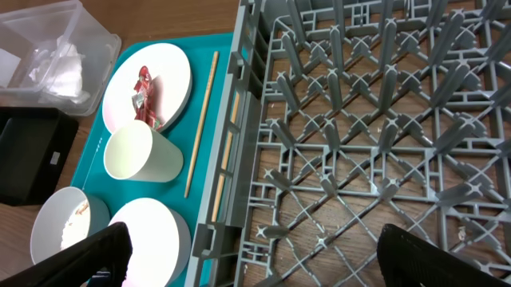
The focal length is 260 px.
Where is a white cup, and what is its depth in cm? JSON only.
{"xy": [142, 159], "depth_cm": 31.9}
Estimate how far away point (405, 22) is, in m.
0.321
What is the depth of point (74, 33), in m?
0.446
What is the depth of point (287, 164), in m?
0.316
